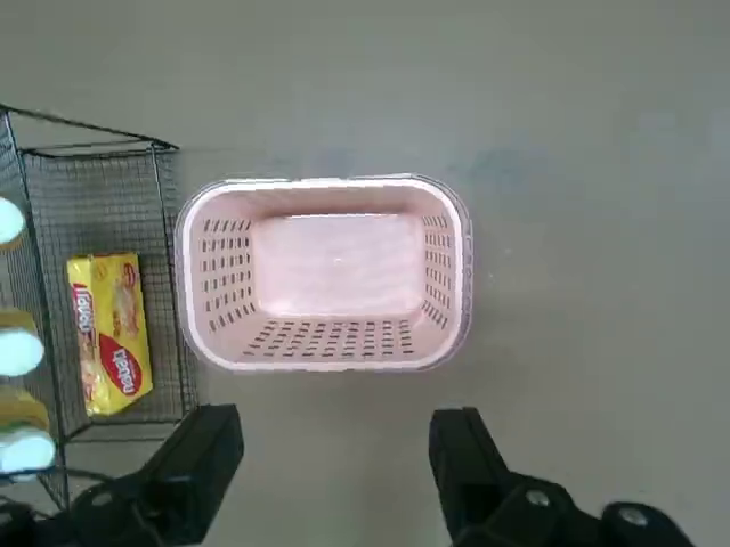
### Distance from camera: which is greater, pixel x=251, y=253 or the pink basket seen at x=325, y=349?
Pixel x=251, y=253

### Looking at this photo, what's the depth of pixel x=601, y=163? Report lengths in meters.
0.589 m

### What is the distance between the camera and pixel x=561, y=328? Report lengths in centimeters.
61.7 cm

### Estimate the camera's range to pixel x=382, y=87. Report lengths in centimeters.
58.7 cm

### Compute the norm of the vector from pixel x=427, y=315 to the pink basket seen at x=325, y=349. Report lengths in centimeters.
14.0 cm

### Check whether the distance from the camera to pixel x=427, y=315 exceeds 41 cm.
Yes

